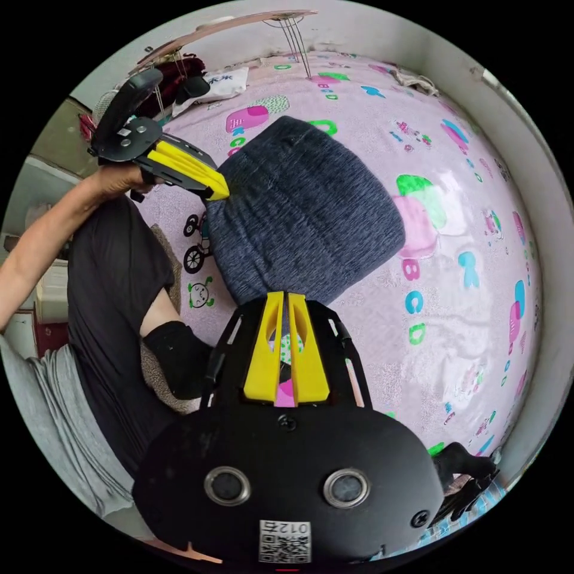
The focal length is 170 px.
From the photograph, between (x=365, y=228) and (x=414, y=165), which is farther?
(x=414, y=165)

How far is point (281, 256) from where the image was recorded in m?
0.237

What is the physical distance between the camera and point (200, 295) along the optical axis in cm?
40.1

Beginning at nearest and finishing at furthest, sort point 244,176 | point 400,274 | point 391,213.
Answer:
1. point 391,213
2. point 244,176
3. point 400,274

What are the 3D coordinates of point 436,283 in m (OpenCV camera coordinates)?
(0.395, -0.022, 0.341)

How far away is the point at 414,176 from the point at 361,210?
0.397 m

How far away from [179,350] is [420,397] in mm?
638

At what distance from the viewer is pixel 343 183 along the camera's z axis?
204 mm

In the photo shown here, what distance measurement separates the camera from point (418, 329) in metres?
0.342

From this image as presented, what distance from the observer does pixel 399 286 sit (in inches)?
13.86

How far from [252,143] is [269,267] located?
25.1 cm

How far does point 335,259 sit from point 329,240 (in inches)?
1.08

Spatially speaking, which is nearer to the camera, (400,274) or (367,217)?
(367,217)

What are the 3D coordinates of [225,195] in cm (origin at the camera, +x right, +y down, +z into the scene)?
(-11.4, -17.4, 26.0)

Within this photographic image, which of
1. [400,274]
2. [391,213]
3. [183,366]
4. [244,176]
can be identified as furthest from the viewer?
[400,274]

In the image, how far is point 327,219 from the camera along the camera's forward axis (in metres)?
0.220

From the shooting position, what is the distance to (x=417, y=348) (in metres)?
0.339

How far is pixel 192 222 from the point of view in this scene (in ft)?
1.357

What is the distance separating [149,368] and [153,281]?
24.3 cm

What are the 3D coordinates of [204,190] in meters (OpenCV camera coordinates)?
(-0.145, -0.173, 0.235)

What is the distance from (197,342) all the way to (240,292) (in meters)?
0.213

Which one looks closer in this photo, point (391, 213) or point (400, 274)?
point (391, 213)

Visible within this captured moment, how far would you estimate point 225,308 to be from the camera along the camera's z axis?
39.2 centimetres
